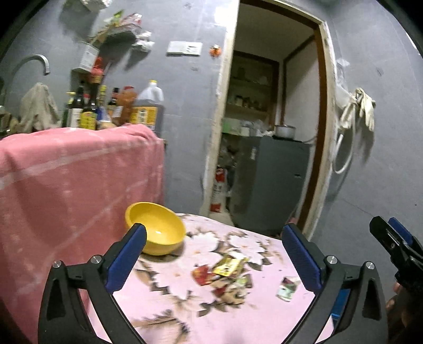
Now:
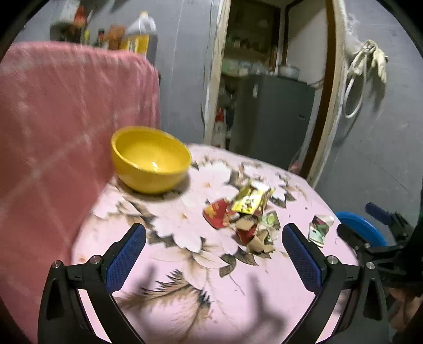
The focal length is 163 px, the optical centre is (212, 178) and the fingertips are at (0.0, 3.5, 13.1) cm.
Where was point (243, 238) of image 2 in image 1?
[218, 293]
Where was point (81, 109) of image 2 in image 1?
[104, 190]
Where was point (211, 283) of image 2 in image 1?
[191, 319]
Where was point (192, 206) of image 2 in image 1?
[184, 268]
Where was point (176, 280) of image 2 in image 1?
[167, 315]
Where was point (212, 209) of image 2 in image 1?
[198, 271]
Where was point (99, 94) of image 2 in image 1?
[116, 175]
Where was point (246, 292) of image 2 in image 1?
[216, 328]
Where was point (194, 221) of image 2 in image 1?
[185, 279]
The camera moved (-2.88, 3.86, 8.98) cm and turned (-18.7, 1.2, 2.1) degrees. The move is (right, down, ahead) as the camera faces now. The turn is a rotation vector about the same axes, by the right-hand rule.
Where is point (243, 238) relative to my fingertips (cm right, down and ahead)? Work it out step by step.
In image 1: (218, 293)
Lens distortion: significant, but it mostly cancels in the depth
Corrected for the turn = (218, 293) rotated by (18.7, -1.2, -2.1) degrees = (217, 226)
Disparity in x = 217 − 243 = -26 px
Pixels from centre = 217 − 212 = 5 px
Depth = (focal length × move right − pixels from centre × move ahead) / disparity = (163 × (-2.88) − 5 × 8.98) / (-26) = (-469.44 − 44.9) / (-26) = -514.34 / (-26) = 19.8 cm
Right of the camera ≈ 4.1 cm
Down from the camera ≈ 7.8 cm
From the fingertips = (right, down, depth) − fingertips = (4.1, 7.8, 19.8) − (0.0, 3.5, 13.1) = (4.1, 4.3, 6.7) cm
Would the fingertips close on that exact spot? no
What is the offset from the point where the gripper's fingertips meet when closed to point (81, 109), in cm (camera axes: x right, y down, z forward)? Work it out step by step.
In image 1: (104, 190)
Lens distortion: too large to triangulate
Estimated depth ≈ 14.7 cm
Right of the camera ≈ -17.1 cm
Down from the camera ≈ -9.0 cm
From the fingertips = (right, down, depth) − fingertips = (-17.1, -9.0, 14.7) − (0.0, 3.5, 13.1) = (-17.1, -12.5, 1.6) cm
Would the fingertips close on that exact spot? no
